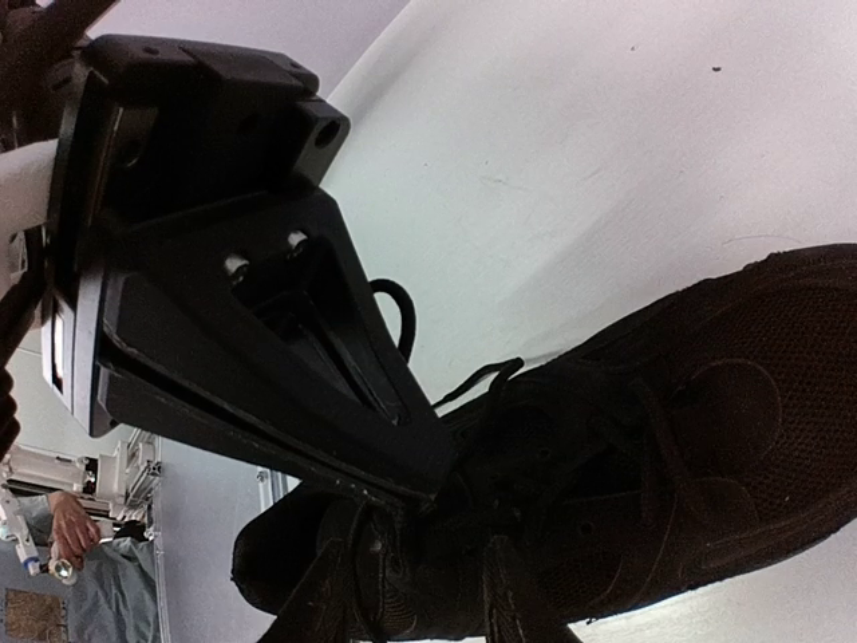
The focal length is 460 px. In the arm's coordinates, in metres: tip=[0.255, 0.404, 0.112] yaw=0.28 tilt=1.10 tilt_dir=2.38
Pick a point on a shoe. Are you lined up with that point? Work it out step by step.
Shoe: at (676, 456)
Where the gripper would land if it went straight down: (478, 547)
Offset right in the image ≈ 0.047 m
Offset up in the image ≈ 0.018 m
Image right, in the arm's axes = (cos(yaw), sin(yaw)) = (cos(0.28), sin(0.28)) = (0.961, 0.276)
Image up, in the arm's axes = (-sin(yaw), cos(yaw)) = (-0.276, 0.961)
Move = offset right · image right + offset up · image up = 0.047 · (0.961, 0.276) + 0.018 · (-0.276, 0.961) = (0.040, 0.030) m
Target = tip + move = (0.255, 0.404) + (0.040, 0.030) = (0.295, 0.434) m
Length of the move = √(0.040² + 0.030²) = 0.050 m
Lined up (within 0.02 m)? 0.050 ≥ 0.02, so no
